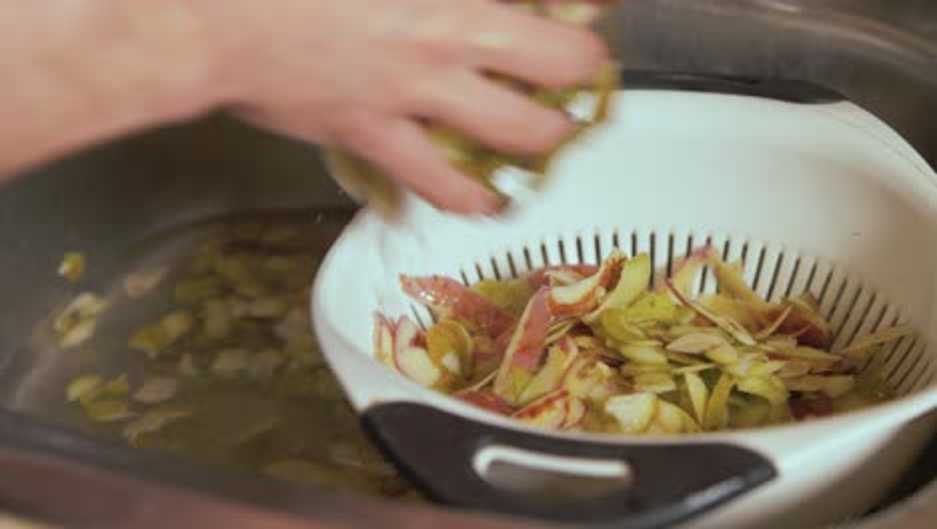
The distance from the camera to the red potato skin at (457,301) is 36.7in.
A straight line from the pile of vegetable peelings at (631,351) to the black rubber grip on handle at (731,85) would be 5.5in long.
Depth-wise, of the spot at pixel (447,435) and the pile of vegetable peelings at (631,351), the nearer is the spot at pixel (447,435).
